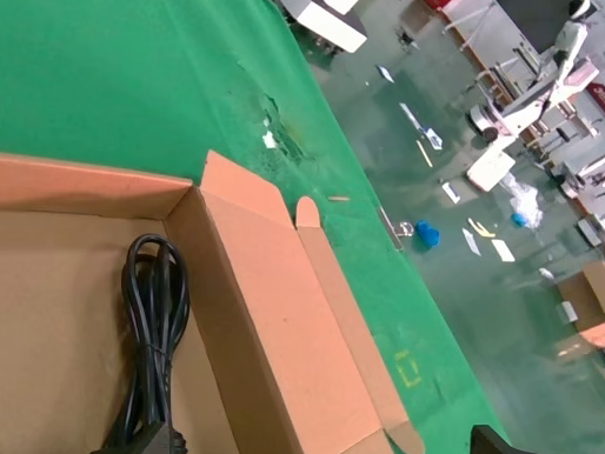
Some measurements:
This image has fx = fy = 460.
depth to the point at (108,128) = 16.4 in
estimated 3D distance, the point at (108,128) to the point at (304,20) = 105.7 in
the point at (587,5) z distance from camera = 183.7 in
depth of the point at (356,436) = 15.0 in
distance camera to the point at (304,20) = 111.4 in
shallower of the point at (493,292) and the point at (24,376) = the point at (24,376)
